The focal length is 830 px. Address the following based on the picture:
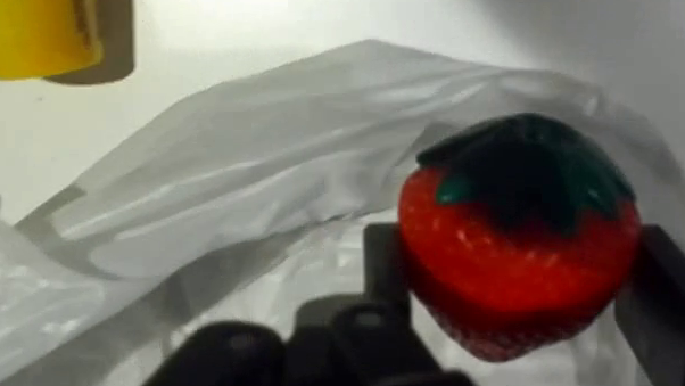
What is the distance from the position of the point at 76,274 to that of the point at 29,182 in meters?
0.106

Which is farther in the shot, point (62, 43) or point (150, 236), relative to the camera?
point (62, 43)

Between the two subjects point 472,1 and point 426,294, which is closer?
point 426,294

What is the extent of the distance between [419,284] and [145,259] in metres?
0.095

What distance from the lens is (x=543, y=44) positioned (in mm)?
274

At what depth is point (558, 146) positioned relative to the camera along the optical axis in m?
0.164

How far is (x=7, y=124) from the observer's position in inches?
12.18

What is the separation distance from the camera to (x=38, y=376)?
1.028ft

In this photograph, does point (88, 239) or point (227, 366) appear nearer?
point (227, 366)

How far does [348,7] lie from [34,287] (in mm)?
134

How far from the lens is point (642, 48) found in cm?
27.0

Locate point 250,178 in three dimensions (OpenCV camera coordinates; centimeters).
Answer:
(-2.5, -0.4, 22.8)

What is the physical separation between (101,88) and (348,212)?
0.114 metres

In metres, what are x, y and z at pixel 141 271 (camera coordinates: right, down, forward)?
(-0.054, 0.021, 0.225)

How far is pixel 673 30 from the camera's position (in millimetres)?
267

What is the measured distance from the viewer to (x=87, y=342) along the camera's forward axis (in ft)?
1.021

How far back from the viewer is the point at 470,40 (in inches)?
10.92

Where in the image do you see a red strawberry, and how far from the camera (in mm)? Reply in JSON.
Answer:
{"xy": [518, 247], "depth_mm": 153}
